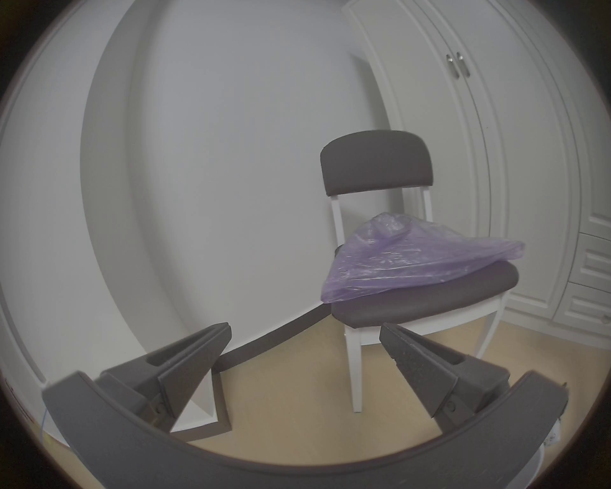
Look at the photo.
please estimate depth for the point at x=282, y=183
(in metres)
About 0.638 metres.
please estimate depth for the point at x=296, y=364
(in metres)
About 0.584 metres.
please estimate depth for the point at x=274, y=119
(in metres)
About 0.576 metres.
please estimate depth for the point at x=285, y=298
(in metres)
About 0.705 metres.
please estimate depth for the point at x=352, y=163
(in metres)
About 0.493 metres.
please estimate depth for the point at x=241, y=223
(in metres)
About 0.575 metres.
